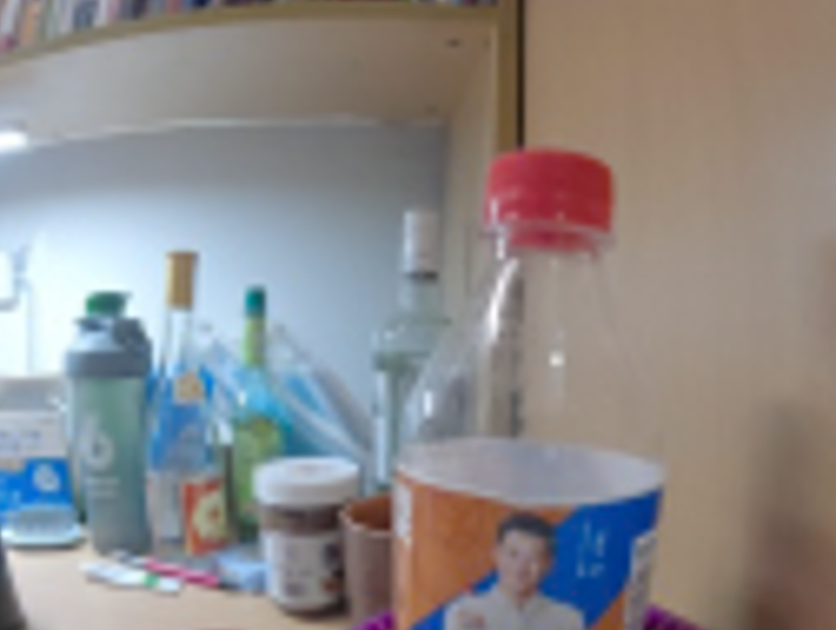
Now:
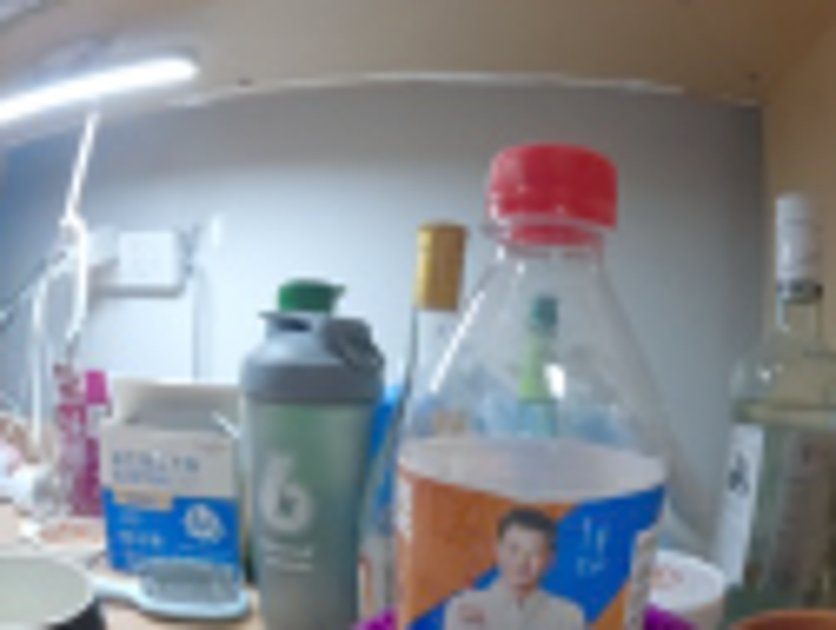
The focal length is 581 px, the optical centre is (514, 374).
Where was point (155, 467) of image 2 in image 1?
[11, 439]
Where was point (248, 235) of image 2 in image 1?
[62, 253]
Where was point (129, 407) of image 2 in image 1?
out of view
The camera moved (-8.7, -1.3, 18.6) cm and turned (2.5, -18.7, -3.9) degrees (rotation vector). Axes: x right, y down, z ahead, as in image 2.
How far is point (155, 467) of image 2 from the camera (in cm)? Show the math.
Same point in image 1: (11, 439)
Lens distortion: too large to triangulate
Estimated depth ≈ 39.6 cm
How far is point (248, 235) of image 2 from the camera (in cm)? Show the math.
Same point in image 1: (62, 253)
Lens distortion: too large to triangulate
Estimated depth ≈ 64.9 cm
